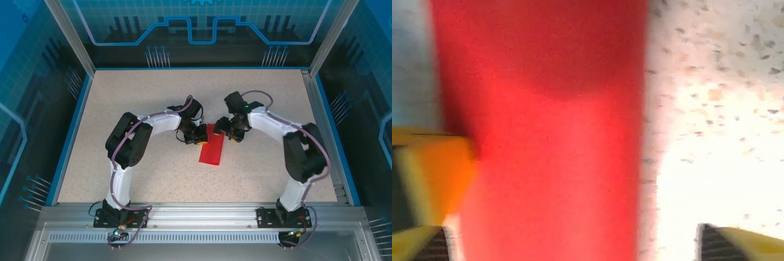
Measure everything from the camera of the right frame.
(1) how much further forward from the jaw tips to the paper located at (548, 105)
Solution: approximately 55 mm
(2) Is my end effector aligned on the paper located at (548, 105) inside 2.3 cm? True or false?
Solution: true
